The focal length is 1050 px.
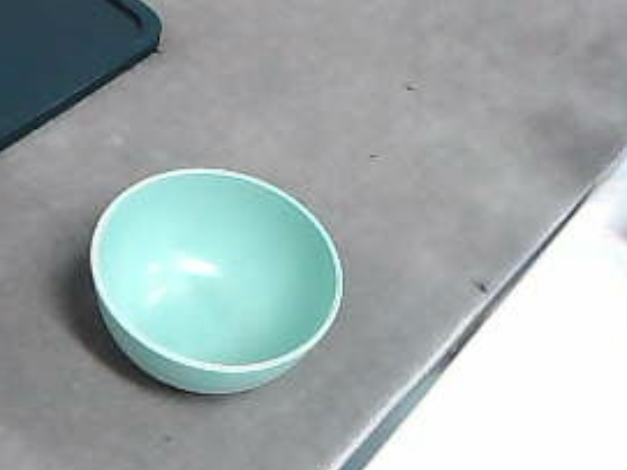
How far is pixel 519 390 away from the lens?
22.15 inches

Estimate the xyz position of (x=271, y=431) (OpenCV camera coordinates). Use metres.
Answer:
(-0.020, 0.095, 0.504)

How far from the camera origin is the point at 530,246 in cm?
63.1

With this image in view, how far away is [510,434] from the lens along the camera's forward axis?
544mm

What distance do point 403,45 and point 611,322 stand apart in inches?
9.40

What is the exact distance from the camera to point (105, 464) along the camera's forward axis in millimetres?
468

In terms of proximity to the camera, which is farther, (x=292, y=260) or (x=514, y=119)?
(x=514, y=119)

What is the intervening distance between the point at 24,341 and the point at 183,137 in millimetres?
174

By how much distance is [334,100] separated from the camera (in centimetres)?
67.3

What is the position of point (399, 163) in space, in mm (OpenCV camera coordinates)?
(52, -44, 649)

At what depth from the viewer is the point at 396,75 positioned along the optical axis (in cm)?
70.4

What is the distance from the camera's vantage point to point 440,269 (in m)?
0.601

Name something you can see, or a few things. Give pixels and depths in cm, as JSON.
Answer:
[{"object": "desk", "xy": [436, 1], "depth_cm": 76.8}]

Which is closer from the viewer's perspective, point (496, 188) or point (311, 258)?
point (311, 258)

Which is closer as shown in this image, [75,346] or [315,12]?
[75,346]

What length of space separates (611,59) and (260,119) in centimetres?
28.1

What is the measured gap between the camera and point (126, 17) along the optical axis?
0.667 meters

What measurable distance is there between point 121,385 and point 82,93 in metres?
0.202
